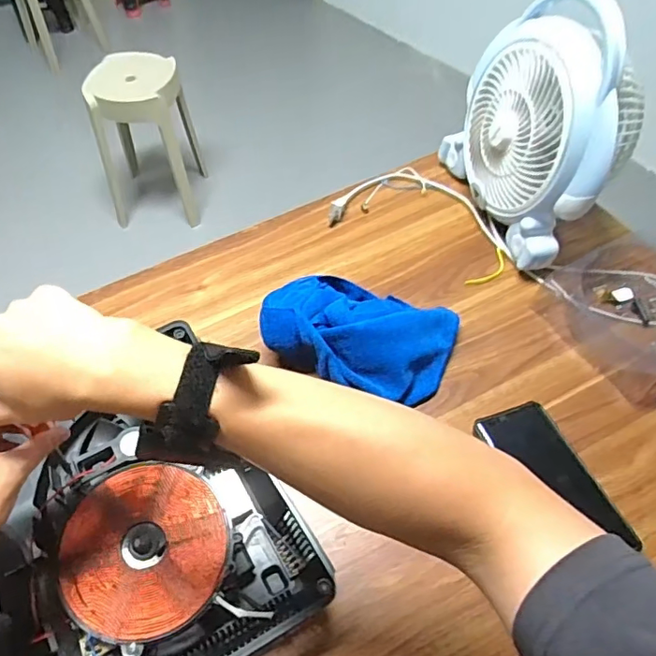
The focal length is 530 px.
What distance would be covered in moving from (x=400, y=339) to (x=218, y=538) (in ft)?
0.929

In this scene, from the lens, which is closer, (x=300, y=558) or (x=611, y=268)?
(x=300, y=558)

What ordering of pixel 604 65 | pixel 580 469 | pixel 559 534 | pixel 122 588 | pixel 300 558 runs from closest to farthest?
pixel 559 534 → pixel 122 588 → pixel 300 558 → pixel 580 469 → pixel 604 65

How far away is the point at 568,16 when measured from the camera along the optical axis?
65.2 centimetres

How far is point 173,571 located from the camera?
438 millimetres

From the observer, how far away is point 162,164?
6.481ft

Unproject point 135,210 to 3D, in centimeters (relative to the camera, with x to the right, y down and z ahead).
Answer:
(-69.4, -41.3, 187.1)

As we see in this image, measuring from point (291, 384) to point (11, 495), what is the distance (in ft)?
0.756

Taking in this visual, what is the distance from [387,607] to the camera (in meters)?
0.472

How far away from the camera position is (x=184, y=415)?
0.920 feet

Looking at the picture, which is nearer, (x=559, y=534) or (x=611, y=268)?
(x=559, y=534)

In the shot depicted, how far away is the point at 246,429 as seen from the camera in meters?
0.290

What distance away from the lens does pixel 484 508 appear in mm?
280

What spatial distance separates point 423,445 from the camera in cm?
29.4

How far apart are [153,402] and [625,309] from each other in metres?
0.617

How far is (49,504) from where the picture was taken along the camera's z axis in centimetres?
47.3

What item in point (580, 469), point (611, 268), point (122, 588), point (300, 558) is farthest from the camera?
point (611, 268)

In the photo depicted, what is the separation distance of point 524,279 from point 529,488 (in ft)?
1.564

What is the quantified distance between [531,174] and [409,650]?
1.762 feet

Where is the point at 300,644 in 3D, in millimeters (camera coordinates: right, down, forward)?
(-25, 279, 449)

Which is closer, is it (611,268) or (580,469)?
(580,469)

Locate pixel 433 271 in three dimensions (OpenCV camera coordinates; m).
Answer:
(0.132, -0.069, 0.724)

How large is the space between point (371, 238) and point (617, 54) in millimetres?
320
